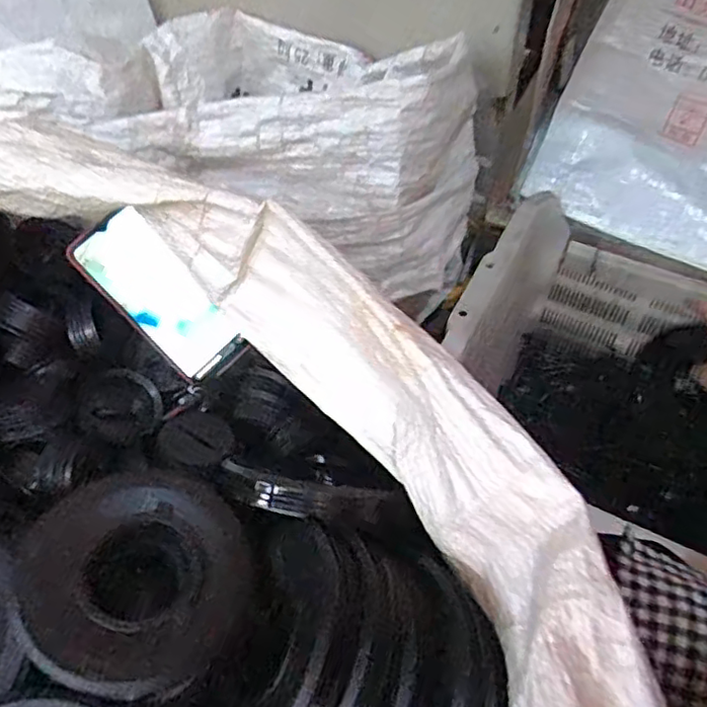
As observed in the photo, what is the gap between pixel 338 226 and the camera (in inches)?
26.10

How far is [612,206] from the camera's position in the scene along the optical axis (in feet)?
2.83

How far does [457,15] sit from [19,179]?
891 mm

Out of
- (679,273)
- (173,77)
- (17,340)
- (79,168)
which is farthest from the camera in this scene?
(173,77)

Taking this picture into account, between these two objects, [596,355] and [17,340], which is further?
[596,355]

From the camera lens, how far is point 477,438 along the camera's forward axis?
347 millimetres

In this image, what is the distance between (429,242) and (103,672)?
0.54 metres

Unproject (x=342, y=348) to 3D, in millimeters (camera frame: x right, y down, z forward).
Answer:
(-7, -3, 435)

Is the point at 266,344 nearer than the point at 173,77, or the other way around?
the point at 266,344

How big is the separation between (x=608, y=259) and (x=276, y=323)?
1.925 feet

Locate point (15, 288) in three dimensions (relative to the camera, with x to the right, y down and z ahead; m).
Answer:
(-0.288, -0.056, 0.537)

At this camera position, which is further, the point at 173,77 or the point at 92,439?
the point at 173,77

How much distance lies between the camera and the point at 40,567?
0.36m

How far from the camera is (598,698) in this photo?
0.952 feet

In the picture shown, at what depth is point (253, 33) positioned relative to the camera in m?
0.94

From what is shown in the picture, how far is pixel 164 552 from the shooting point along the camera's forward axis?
0.38 meters

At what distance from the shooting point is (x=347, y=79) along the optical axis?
2.958 ft

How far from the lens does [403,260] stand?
2.310ft

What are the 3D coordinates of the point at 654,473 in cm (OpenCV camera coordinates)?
(44.0, 17.5, 92.0)

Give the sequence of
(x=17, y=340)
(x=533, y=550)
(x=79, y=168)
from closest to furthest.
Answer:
(x=533, y=550)
(x=79, y=168)
(x=17, y=340)

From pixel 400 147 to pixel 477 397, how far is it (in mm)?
372

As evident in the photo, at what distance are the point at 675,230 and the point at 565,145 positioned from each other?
18.7cm

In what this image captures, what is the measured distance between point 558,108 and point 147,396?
2.232ft
